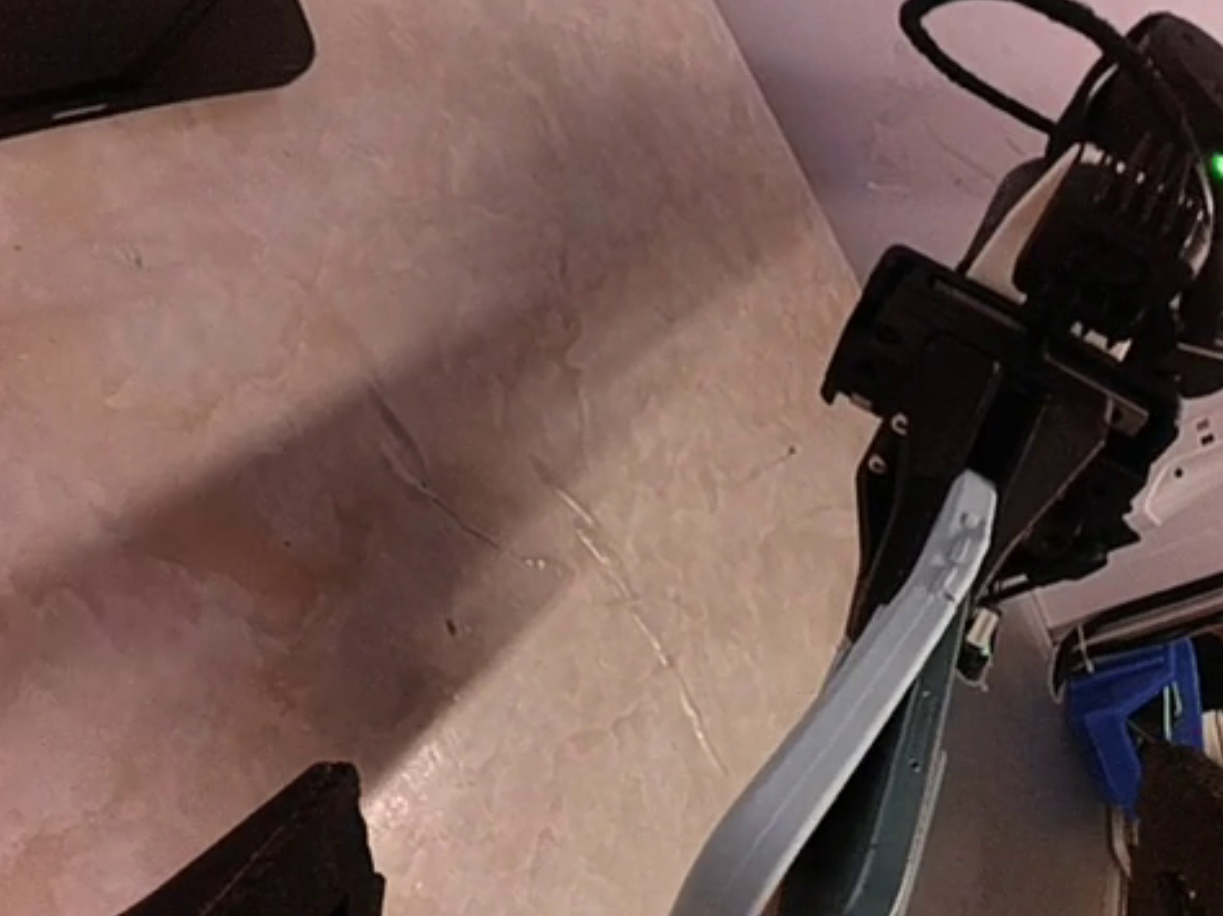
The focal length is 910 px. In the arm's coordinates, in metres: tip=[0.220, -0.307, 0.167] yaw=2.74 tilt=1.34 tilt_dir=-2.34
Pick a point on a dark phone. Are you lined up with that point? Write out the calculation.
Dark phone: at (63, 14)
Spot straight below the gripper: (179, 841)
Offset right in the picture ≈ -0.123 m
Offset up in the picture ≈ 0.182 m
Picture right, in the arm's axes = (cos(yaw), sin(yaw)) = (cos(2.74), sin(2.74)) = (-0.920, 0.391)
Picture up, in the arm's axes = (-sin(yaw), cos(yaw)) = (-0.391, -0.920)
Move = offset right × picture right + offset up × picture up = -0.123 × (-0.920, 0.391) + 0.182 × (-0.391, -0.920) = (0.042, -0.216) m
Target = tip + move = (0.220, -0.307) + (0.042, -0.216) = (0.262, -0.523) m
Distance to move = √(0.042² + (-0.216)²) = 0.220 m
Lined up (within 0.02 m)? 0.220 ≥ 0.02, so no
